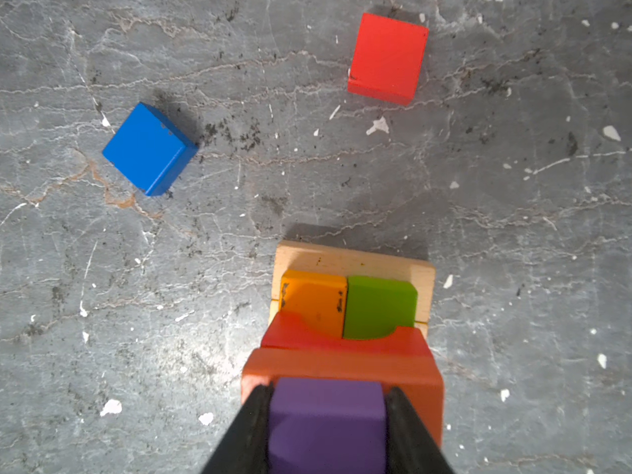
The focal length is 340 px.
Input: If the blue cube @ <149, 150> is nudged a bit to the right in the camera view, does the horizontal gap between it and the orange-red block @ <407, 372> shrink?
Output: yes
Input: If you guide a person facing the camera toward the blue cube @ <149, 150> by clock directions, with 12 straight ahead, is it closer to 3 o'clock or 9 o'clock?
Output: 3 o'clock
Input: Ranking the objects by how close they appear to the image's bottom edge, closest first, does the purple block @ <327, 416> rank above the blue cube @ <149, 150>?
Output: yes
